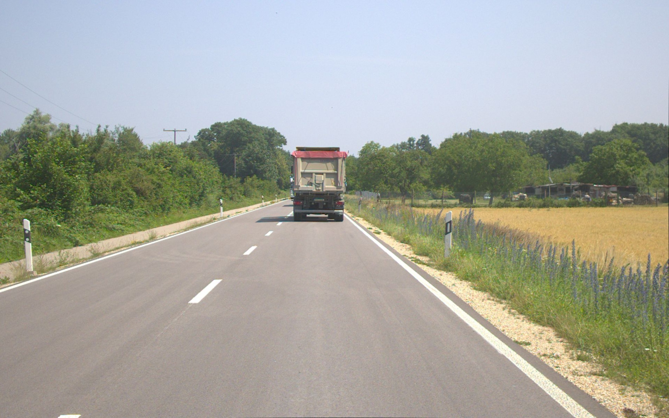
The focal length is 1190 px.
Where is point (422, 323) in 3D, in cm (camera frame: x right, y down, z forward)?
(104, 136, 1380)

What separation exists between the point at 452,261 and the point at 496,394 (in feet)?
49.4

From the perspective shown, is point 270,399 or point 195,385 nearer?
point 270,399

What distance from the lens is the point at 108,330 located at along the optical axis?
42.8 ft

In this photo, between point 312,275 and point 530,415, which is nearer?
point 530,415

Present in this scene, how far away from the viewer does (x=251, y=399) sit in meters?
8.70

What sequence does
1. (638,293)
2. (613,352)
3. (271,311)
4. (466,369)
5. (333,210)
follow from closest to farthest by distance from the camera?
(466,369) < (613,352) < (638,293) < (271,311) < (333,210)

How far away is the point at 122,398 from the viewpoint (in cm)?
869

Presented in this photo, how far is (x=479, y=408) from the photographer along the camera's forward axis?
8487 mm

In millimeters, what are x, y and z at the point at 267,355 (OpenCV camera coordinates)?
(-597, 1372, 10940)

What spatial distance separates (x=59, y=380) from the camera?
31.7 feet

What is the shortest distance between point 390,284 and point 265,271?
11.2 ft

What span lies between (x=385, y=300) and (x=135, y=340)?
526cm

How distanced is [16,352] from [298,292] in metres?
6.81

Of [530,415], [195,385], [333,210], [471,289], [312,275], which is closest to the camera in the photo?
[530,415]

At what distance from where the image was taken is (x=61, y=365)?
10527mm

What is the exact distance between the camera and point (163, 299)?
662 inches

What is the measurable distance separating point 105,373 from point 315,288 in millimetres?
8697

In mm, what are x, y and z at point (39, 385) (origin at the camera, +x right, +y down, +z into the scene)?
(-2303, 1414, 9387)

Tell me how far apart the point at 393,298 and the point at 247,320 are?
3568 mm

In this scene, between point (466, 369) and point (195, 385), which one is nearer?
point (195, 385)

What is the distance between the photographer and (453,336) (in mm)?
12593

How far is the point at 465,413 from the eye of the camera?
8301 millimetres
